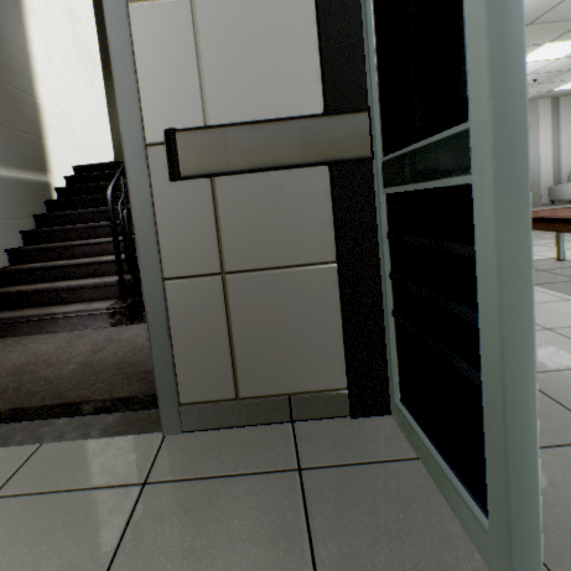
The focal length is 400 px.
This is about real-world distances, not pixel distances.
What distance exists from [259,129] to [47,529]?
1386 millimetres

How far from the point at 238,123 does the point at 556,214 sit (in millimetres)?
3146

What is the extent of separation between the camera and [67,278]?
3706 mm

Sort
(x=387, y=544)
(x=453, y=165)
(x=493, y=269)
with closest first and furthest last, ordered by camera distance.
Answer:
(x=493, y=269), (x=453, y=165), (x=387, y=544)

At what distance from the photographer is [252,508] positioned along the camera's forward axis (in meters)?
1.18

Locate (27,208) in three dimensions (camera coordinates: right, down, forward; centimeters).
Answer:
(-298, -90, 430)

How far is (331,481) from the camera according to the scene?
4.16 ft

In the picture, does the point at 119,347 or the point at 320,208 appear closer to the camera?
the point at 320,208

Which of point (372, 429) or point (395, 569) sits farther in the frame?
point (372, 429)

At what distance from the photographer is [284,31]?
1.34 meters

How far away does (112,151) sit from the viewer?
7055 mm

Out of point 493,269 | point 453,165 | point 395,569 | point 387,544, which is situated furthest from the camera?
point 387,544

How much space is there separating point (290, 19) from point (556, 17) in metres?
7.13

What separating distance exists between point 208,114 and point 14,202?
12.5ft

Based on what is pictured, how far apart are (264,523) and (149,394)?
1019 mm

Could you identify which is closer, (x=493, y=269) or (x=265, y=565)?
(x=493, y=269)

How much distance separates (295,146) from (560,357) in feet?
5.32

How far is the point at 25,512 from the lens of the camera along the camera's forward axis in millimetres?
1212

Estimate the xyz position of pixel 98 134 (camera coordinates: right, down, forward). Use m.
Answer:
(-3.27, -2.65, 6.46)

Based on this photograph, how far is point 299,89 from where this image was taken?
1381 mm

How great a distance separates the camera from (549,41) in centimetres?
718

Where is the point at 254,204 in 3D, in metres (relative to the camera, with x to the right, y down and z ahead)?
(-0.12, -0.31, 1.45)

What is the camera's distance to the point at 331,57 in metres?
1.34
